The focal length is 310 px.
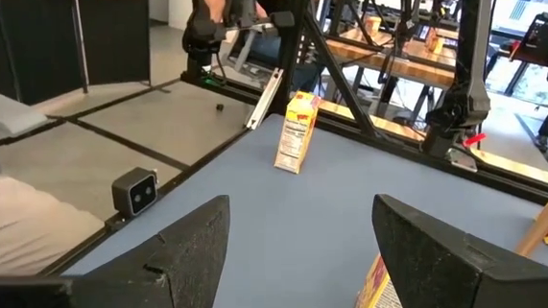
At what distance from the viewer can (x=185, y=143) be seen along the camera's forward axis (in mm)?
2187

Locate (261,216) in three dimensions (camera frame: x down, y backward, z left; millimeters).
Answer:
(89, -444, 18)

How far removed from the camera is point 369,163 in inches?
24.35

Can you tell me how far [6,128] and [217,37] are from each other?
526 mm

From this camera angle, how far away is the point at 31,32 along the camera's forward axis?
211.0 centimetres

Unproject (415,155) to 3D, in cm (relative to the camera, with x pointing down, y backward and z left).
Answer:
(0.4, -65.1, -30.1)

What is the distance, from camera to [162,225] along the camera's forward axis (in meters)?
0.399

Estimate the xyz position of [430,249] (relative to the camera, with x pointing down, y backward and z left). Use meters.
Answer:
(0.023, -0.074, -0.038)

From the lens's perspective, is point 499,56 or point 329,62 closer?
point 329,62

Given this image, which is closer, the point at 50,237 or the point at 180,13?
the point at 50,237

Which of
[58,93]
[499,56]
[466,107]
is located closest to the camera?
[466,107]

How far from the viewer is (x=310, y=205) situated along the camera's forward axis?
0.480m

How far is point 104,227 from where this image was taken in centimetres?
37.8

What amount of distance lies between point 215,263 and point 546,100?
469.3cm

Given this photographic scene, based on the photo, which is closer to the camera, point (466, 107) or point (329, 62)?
point (466, 107)

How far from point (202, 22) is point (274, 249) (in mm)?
550

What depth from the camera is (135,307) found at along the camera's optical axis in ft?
0.156

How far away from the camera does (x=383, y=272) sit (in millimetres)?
252

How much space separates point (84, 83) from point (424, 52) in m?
2.608

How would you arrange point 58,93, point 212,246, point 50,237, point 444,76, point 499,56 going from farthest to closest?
point 499,56 > point 58,93 > point 444,76 > point 50,237 > point 212,246

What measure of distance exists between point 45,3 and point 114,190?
96.97 inches

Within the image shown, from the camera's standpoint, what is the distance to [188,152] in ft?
6.888

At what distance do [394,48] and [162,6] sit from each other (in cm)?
363.3
